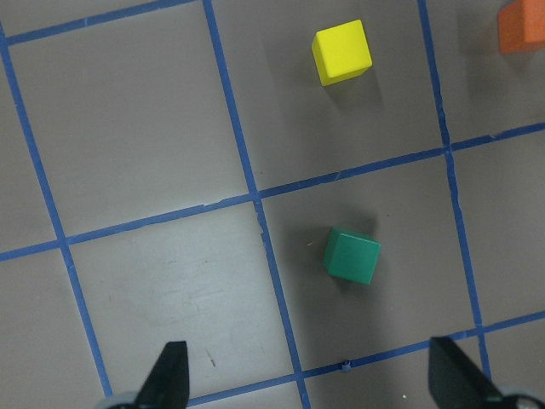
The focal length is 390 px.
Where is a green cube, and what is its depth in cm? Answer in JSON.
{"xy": [352, 256], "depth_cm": 44.3}
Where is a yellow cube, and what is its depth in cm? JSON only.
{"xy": [341, 51], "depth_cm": 41.7}
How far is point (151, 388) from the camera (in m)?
0.11
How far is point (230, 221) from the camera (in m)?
0.48
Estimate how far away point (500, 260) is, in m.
0.50
